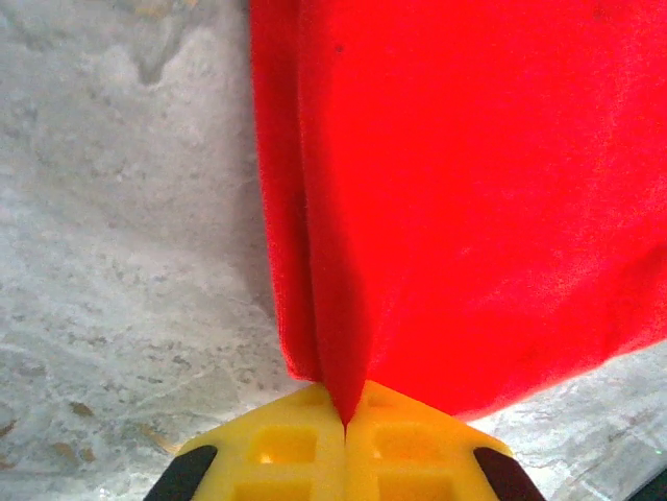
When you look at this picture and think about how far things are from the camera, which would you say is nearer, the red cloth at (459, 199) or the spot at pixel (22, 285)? spot at pixel (22, 285)
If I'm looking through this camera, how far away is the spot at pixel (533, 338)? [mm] 148
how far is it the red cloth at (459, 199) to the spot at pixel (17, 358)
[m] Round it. 0.10
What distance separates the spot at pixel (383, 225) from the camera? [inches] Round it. 4
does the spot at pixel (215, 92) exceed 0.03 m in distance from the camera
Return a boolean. true
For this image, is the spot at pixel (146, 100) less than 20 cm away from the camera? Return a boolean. true
